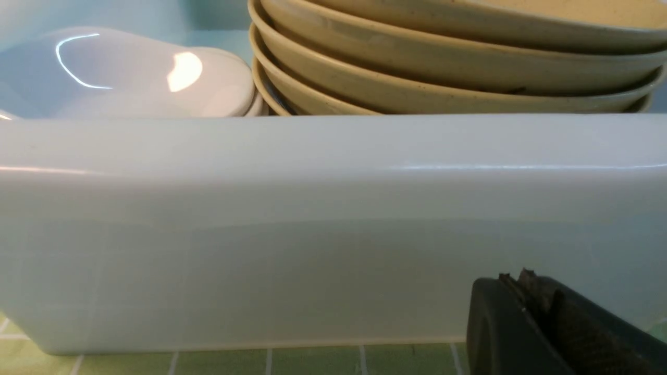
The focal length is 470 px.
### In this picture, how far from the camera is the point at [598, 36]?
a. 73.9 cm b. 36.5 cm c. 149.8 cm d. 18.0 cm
d

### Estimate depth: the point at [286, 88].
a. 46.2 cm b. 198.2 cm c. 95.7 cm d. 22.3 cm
d

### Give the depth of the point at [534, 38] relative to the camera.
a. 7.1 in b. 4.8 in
a

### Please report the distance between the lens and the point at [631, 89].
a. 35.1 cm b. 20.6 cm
b

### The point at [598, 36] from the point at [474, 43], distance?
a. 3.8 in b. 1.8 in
b

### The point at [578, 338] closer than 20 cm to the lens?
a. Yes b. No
a

